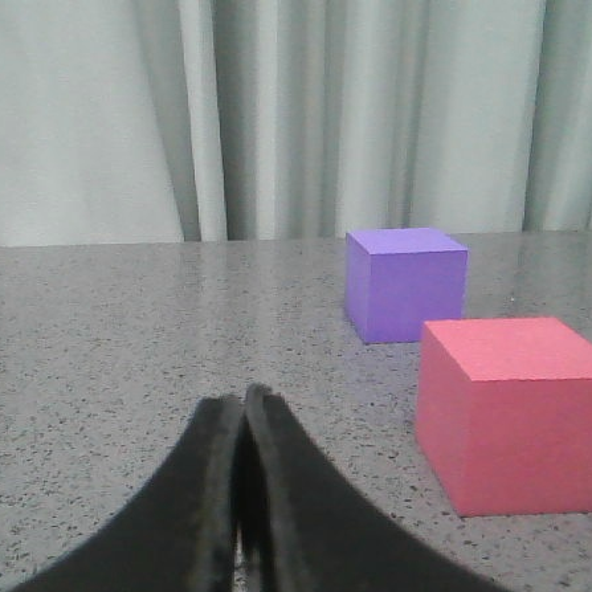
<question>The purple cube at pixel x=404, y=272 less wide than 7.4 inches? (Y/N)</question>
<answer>Y.</answer>
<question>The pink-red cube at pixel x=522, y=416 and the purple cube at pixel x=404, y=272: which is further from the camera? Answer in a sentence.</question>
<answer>That's the purple cube.</answer>
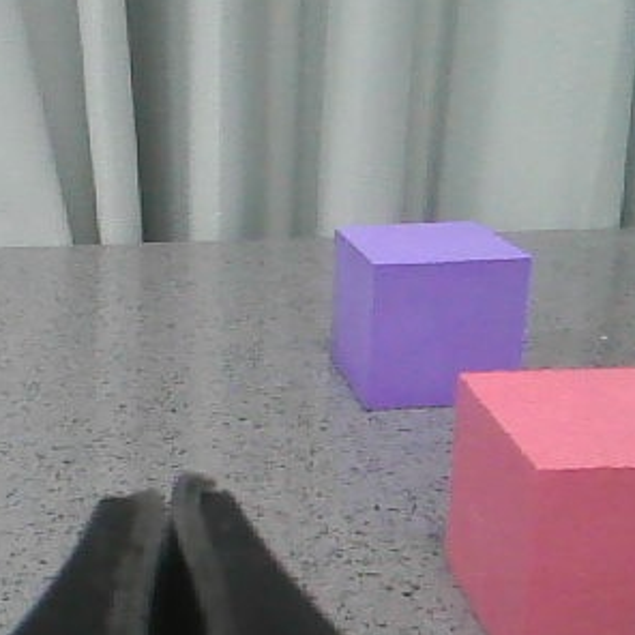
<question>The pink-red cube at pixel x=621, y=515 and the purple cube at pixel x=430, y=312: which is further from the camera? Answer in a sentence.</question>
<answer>That's the purple cube.</answer>
